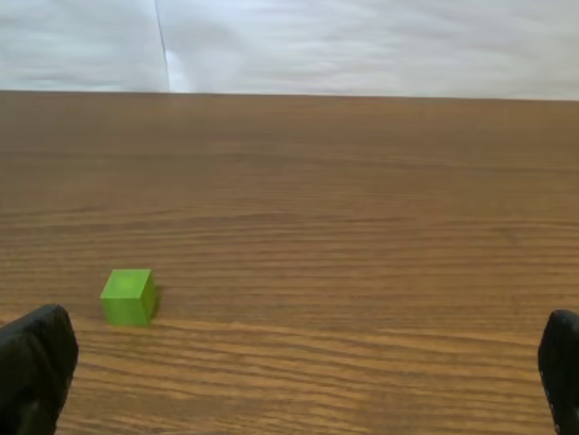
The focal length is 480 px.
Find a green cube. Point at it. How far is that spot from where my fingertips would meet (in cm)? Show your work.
Where the fingertips would meet: at (306, 336), depth ≈ 9.9 cm
Green cube: at (130, 296), depth ≈ 30.7 cm
Forward = object depth - fingertip depth = 30.7 - 9.9 = 20.8 cm
Right of the fingertips ≈ -11.3 cm
Down from the fingertips ≈ 3.8 cm
Straight-line distance = √(forward² + right² + down²) = √(20.8² + (-11.3)² + 3.8²) = 24.0 cm
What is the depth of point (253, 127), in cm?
56.2
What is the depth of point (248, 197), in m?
0.442
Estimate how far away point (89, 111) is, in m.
0.605
